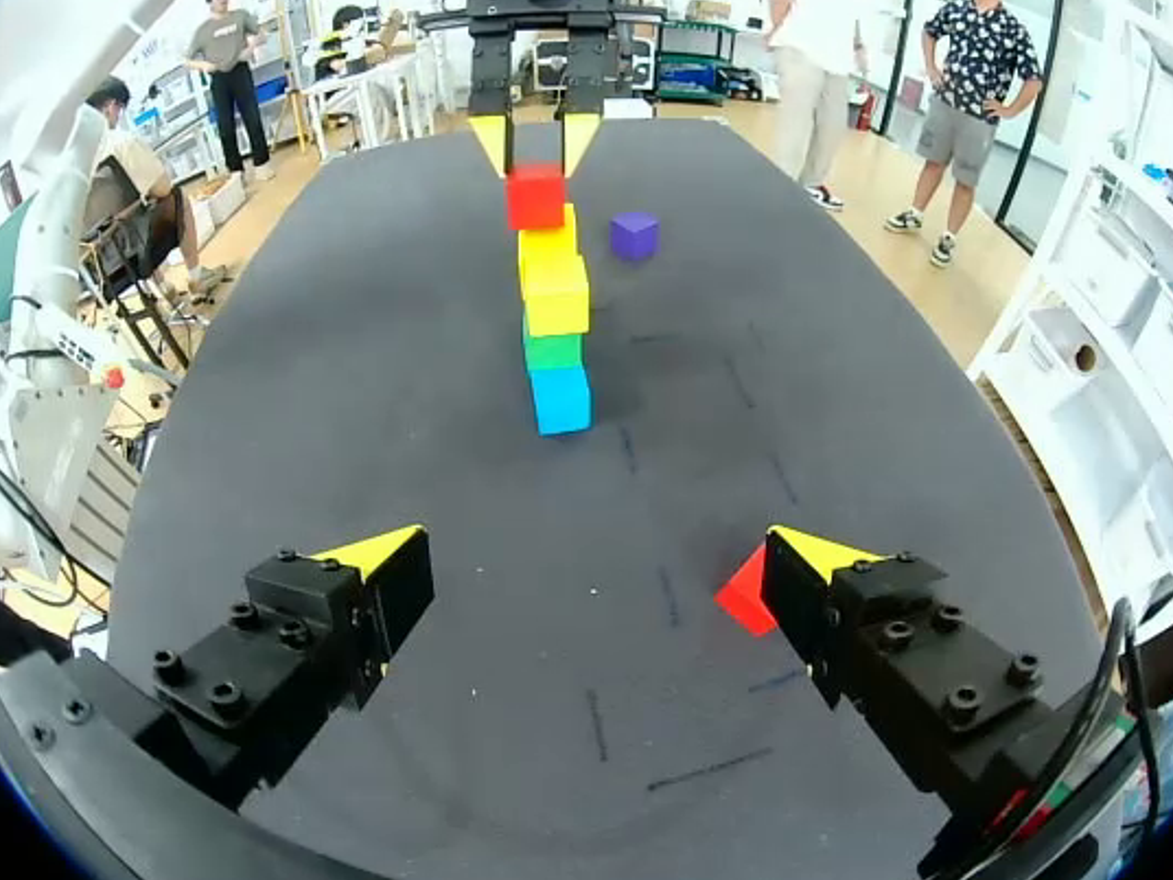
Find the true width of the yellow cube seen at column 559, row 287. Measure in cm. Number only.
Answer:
3.1
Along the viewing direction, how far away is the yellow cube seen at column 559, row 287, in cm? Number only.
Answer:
21.8
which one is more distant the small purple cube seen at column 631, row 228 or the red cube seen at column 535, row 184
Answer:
small purple cube
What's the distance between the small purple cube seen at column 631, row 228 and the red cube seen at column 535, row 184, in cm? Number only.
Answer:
15.8
